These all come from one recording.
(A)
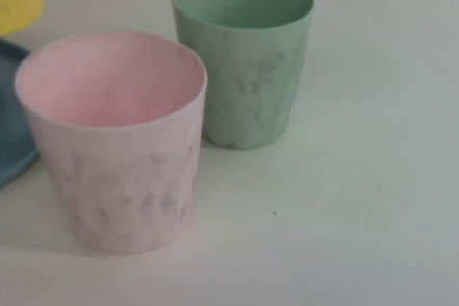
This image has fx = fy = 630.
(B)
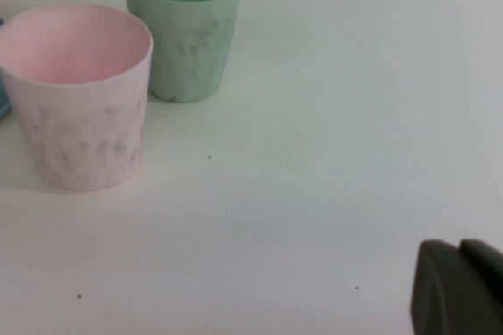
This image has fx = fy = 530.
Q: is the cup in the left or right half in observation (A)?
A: Left.
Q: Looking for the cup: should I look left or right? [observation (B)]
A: Left.
